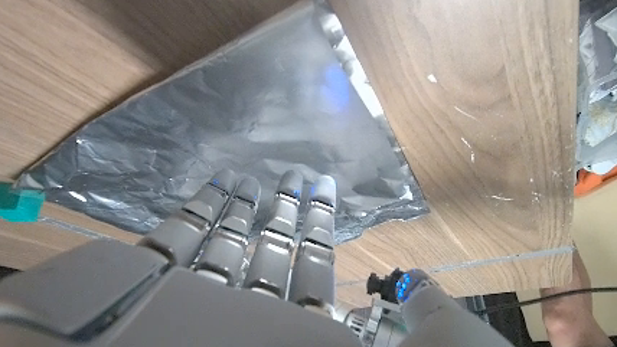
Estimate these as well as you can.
Point to the foil, then give the depth in inches. 237,133, 8.6 in
Find the distance between pixel 202,120 and the camera. Answer in inches. About 8.2 in from the camera.
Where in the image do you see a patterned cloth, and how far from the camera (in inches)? I can't find the patterned cloth in this picture.
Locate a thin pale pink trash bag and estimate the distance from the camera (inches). I don't see the thin pale pink trash bag anywhere in the frame.
